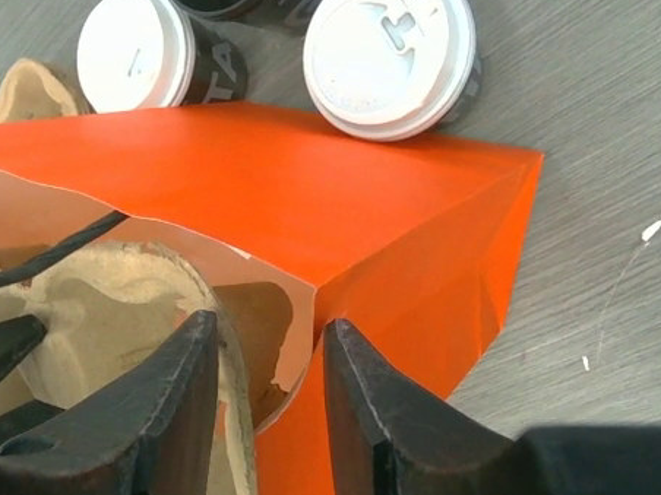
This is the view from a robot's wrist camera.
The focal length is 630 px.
Operator: Determine which is closer to the fingertips between the orange bag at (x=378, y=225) and the cup at (x=391, y=47).
Robot: orange bag
